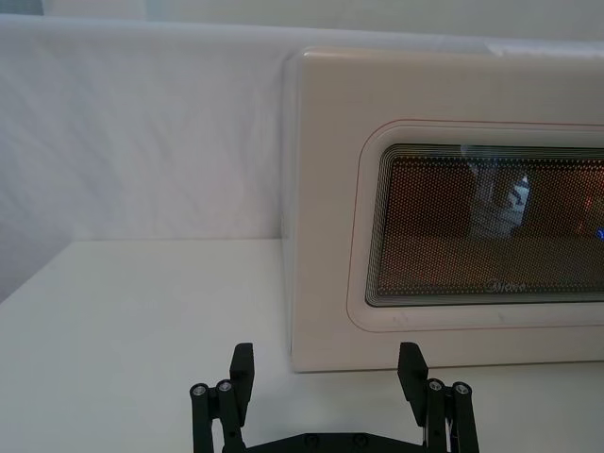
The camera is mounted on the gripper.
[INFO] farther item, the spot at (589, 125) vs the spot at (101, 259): the spot at (101, 259)
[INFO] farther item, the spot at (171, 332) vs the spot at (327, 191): the spot at (171, 332)
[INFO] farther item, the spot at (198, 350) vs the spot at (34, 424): the spot at (198, 350)
